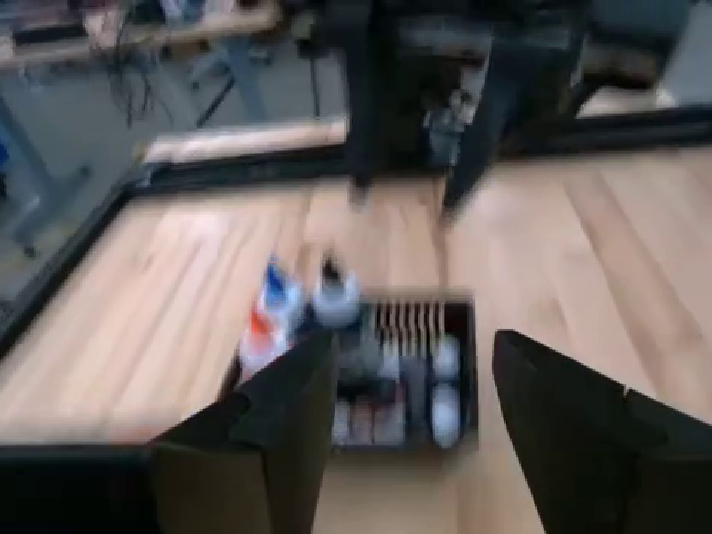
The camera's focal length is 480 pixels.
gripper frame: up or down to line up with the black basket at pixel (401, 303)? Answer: down
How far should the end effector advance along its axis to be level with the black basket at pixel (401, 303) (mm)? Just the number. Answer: 216
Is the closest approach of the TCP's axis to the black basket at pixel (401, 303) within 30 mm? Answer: no
